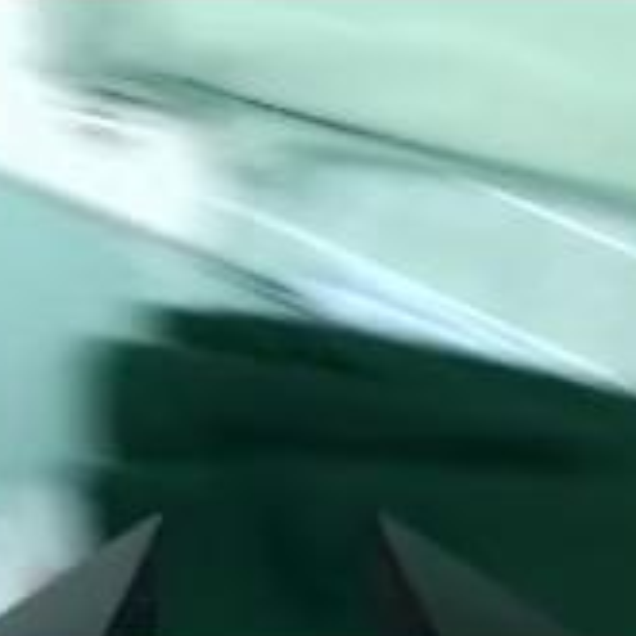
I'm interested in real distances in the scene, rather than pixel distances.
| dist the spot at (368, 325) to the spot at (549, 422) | 0.091 m. |
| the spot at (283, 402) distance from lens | 0.407 m. |
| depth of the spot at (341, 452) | 0.404 m. |
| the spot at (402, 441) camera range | 0.402 m. |
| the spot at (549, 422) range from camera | 0.400 m. |
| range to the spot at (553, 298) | 0.404 m. |
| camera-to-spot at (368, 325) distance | 0.409 m. |
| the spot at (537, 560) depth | 0.394 m. |
